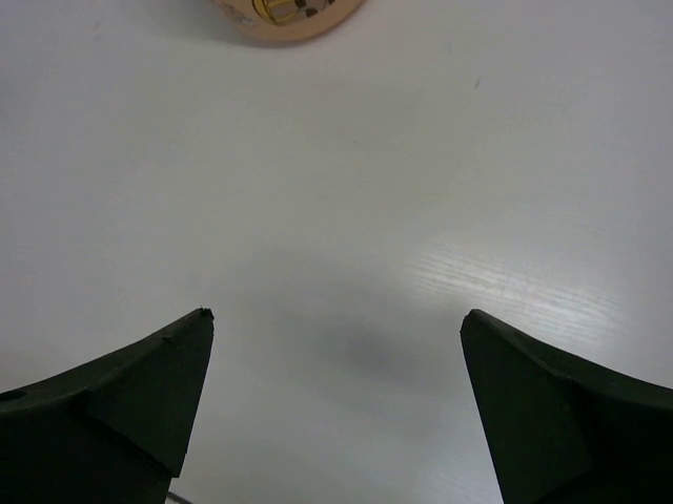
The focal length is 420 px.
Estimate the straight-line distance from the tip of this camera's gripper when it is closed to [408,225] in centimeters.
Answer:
25.5

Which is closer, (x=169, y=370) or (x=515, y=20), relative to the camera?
(x=169, y=370)

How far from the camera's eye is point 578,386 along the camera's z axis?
7.7 cm

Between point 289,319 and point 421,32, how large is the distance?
12.34 inches

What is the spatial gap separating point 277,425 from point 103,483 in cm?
34.7

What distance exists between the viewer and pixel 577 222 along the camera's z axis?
35.3 cm

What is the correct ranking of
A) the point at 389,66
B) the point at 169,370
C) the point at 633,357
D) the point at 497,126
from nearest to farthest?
the point at 169,370
the point at 633,357
the point at 497,126
the point at 389,66

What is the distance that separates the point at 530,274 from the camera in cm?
35.8

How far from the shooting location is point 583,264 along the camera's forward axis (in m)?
0.35

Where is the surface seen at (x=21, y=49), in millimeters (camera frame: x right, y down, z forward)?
(-428, -276, 544)

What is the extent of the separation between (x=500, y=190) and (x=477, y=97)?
92 millimetres

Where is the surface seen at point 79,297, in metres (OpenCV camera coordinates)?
(-0.311, 0.048, 0.481)

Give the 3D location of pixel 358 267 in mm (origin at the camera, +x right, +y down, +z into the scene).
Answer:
(13, 10, 398)

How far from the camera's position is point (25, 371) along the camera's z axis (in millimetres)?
492

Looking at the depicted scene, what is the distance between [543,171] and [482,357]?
292mm

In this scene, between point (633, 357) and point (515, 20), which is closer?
point (633, 357)

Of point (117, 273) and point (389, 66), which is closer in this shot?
point (389, 66)

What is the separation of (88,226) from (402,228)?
1.219ft

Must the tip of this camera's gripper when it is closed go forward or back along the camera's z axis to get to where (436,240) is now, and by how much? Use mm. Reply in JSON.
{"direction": "forward", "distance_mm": 233}

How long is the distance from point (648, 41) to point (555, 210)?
165 millimetres

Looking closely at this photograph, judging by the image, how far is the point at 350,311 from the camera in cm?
39.6

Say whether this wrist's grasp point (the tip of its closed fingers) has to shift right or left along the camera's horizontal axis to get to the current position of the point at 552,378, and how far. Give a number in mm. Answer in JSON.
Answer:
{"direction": "right", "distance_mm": 46}

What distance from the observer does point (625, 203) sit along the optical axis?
1.131 ft

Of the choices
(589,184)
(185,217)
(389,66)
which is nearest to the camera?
(589,184)

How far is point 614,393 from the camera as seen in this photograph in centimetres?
7.3

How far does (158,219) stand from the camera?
1.520ft

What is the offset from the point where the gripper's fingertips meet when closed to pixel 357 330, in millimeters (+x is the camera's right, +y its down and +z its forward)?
(15, 48, 244)
